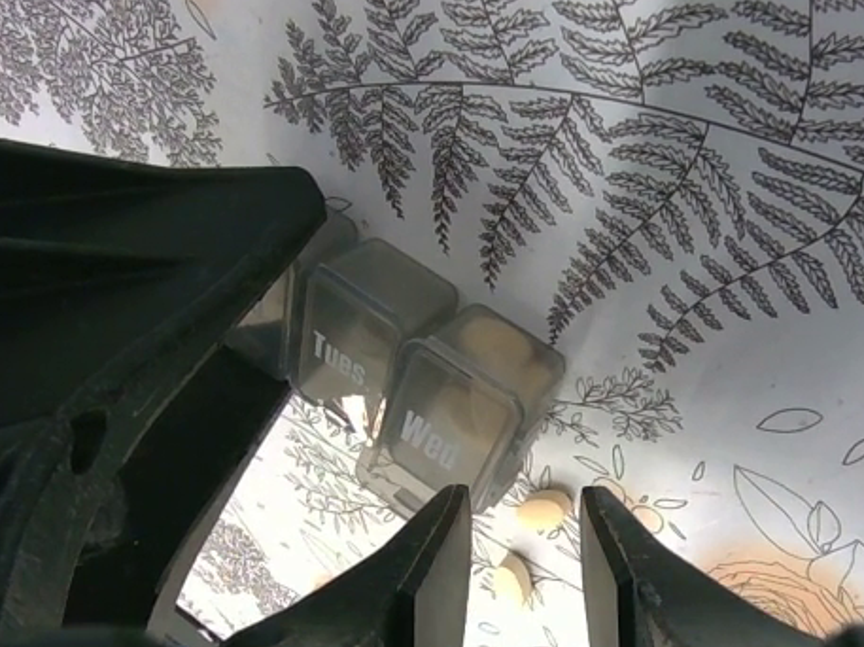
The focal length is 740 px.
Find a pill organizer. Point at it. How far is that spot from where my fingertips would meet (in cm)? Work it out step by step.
Where the fingertips would meet: pixel (520, 507), depth ≈ 14.9 cm
Pill organizer: pixel (473, 384), depth ≈ 14.8 cm
Forward = object depth - fingertip depth = 14.8 - 14.9 = -0.1 cm
Right of the fingertips ≈ -0.9 cm
Down from the fingertips ≈ -2.5 cm
Total distance = √(forward² + right² + down²) = √((-0.1)² + (-0.9)² + (-2.5)²) = 2.7 cm
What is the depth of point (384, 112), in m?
0.15
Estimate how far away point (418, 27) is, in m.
0.14
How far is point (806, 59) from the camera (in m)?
0.10
